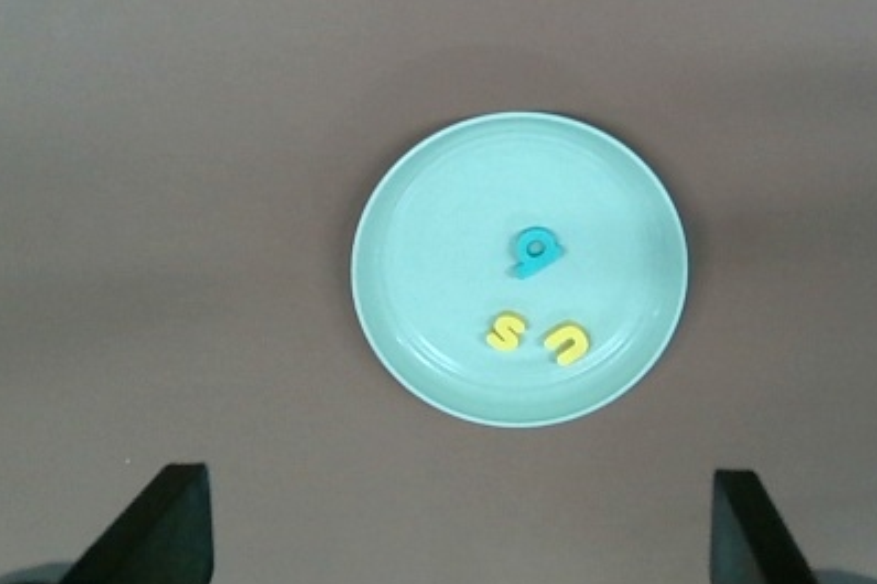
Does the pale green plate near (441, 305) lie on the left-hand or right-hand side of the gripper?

left

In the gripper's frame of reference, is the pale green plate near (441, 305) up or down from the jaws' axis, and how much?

6.1 centimetres down

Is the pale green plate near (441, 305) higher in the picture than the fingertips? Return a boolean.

true

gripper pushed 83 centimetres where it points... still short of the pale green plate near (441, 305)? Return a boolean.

false

